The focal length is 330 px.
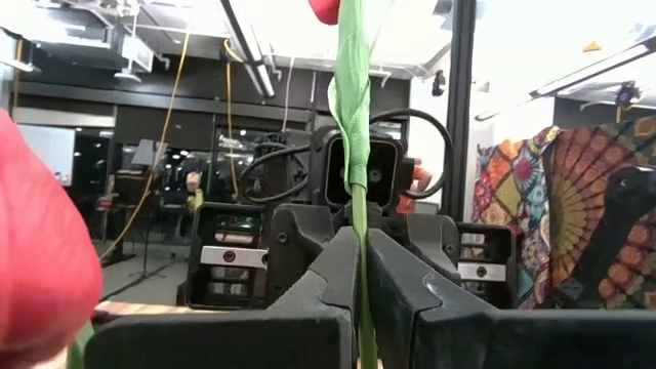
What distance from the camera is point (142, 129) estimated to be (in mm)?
4578

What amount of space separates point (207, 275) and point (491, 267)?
16.1 cm

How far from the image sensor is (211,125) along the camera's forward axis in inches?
183.63

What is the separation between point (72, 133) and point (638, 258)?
19.553ft

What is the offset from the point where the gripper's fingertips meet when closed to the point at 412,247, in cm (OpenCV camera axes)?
(2.8, 0.9, 4.5)

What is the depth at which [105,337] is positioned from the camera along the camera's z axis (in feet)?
0.116

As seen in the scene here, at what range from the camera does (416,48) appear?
4.359 metres

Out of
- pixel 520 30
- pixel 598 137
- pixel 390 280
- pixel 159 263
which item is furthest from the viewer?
pixel 159 263

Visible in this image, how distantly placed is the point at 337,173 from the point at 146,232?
466.3 cm

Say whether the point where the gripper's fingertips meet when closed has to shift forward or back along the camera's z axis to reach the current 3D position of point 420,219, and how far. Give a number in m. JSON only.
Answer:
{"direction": "forward", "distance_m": 0.072}

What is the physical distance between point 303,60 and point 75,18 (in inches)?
104.86

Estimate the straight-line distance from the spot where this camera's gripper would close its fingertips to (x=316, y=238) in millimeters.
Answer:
44

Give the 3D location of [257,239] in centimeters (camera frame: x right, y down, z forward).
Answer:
(-4.1, 2.9, 18.6)

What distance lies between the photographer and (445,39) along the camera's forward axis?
13.371ft

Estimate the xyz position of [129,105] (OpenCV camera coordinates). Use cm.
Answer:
(-279.6, -114.6, 455.6)

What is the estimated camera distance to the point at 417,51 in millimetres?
4452

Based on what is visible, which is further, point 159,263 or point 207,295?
point 159,263

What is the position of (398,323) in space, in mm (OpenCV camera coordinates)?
(14, 28, 69)

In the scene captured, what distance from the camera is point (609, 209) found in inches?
21.92

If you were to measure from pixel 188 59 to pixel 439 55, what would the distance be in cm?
348.8

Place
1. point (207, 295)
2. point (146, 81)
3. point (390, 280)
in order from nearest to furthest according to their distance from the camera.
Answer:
point (390, 280) < point (207, 295) < point (146, 81)

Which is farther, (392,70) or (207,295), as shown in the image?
(392,70)

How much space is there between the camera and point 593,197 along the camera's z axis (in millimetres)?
2110

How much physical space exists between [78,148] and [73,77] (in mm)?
948

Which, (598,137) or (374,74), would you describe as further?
(374,74)

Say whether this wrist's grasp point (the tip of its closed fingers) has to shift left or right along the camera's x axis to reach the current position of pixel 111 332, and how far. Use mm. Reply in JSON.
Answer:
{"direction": "left", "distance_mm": 34}

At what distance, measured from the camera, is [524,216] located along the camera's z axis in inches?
104.80
